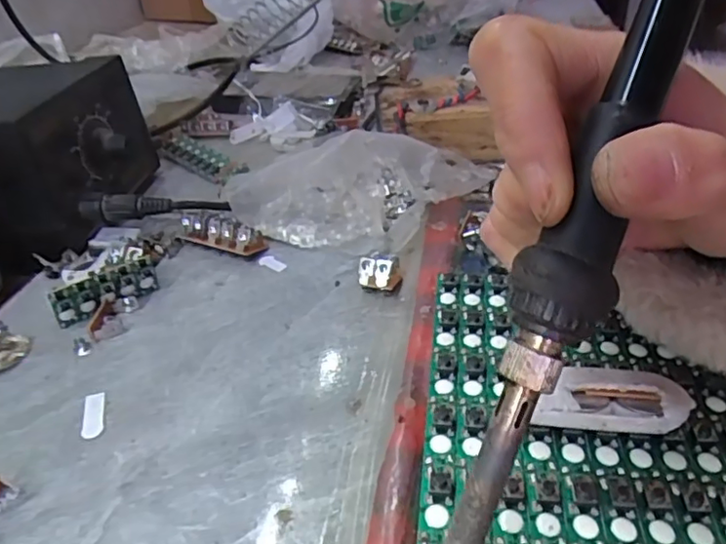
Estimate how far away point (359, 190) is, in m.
0.328
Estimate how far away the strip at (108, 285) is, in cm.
29.0
